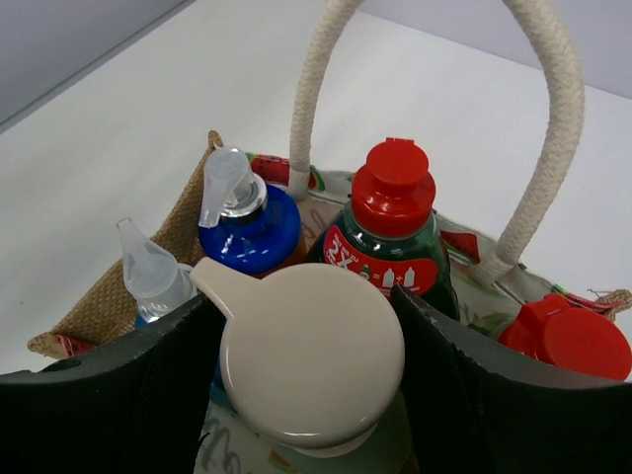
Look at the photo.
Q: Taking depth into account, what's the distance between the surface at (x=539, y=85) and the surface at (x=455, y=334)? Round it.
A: 18 inches
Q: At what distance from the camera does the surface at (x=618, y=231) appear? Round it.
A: 13 inches
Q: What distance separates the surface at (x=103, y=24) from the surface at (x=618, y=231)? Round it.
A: 28 inches
